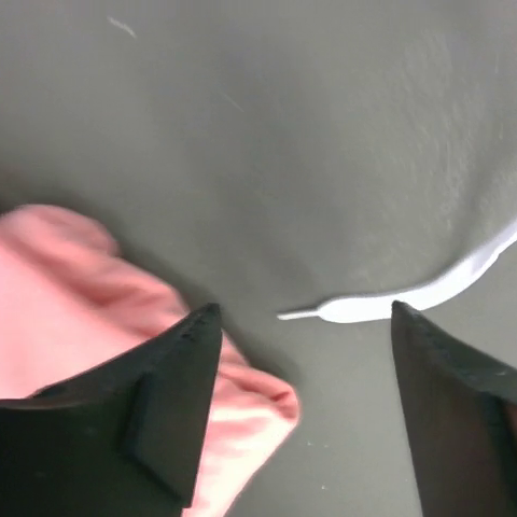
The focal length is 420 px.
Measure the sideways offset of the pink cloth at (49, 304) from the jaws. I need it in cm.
left: 9.3
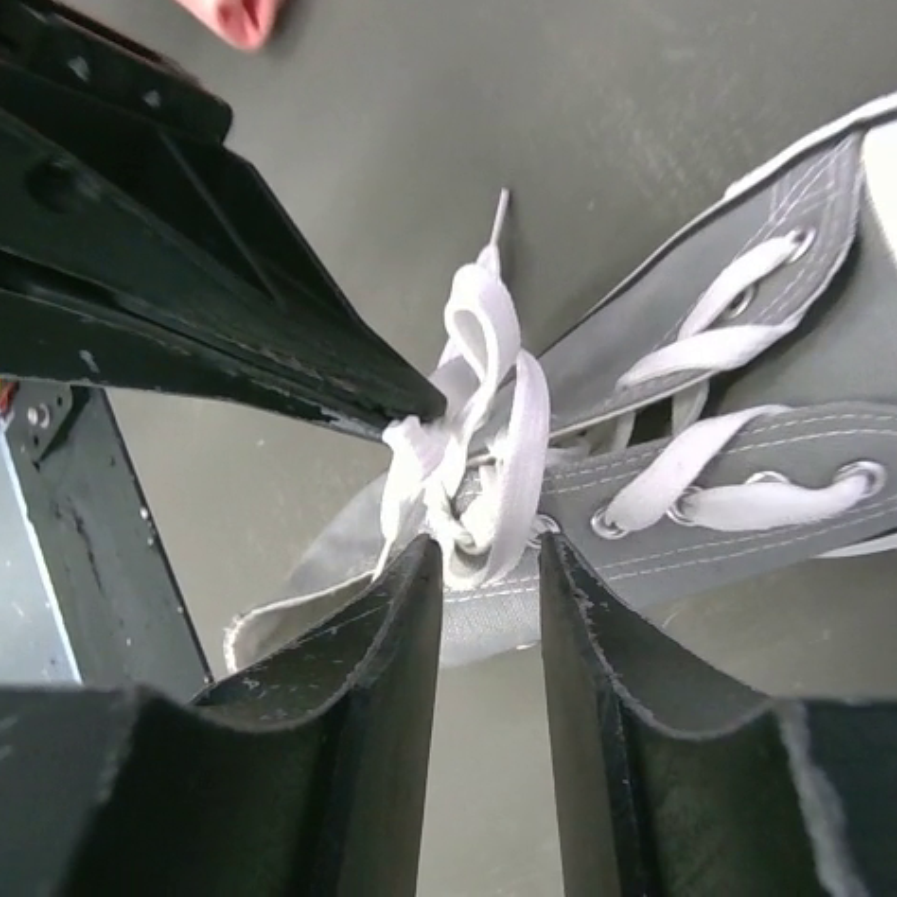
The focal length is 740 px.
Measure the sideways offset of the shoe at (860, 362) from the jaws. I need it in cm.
right: 6.9
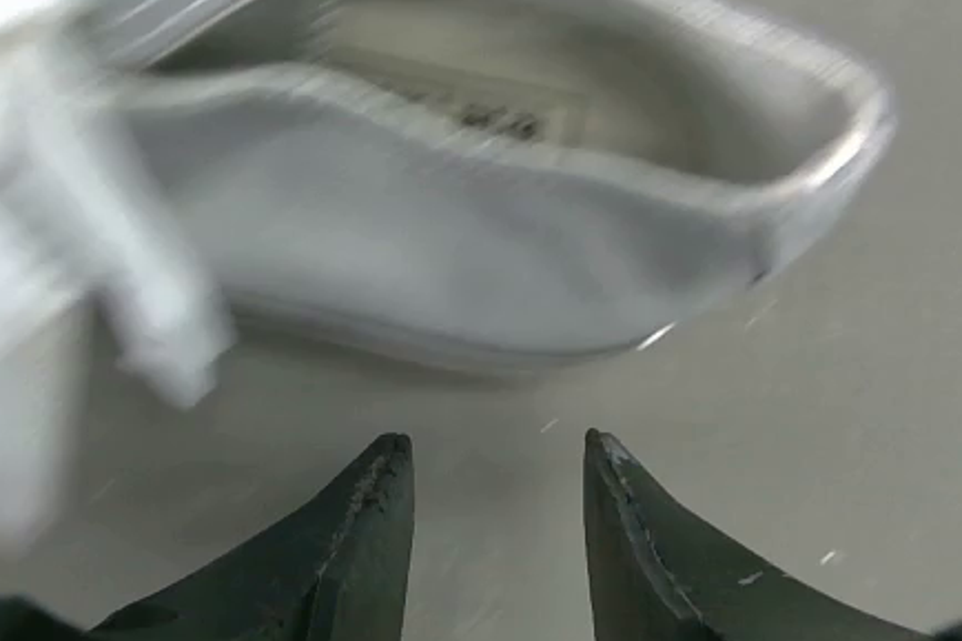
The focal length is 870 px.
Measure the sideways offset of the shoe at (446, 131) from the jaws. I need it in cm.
left: 0.8
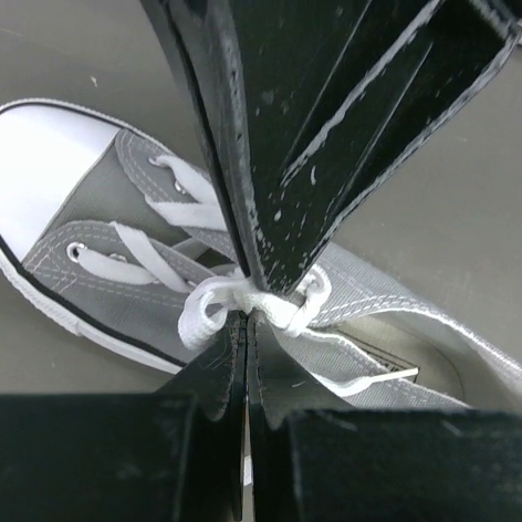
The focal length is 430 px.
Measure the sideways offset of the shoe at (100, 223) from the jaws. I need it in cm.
left: 5.8
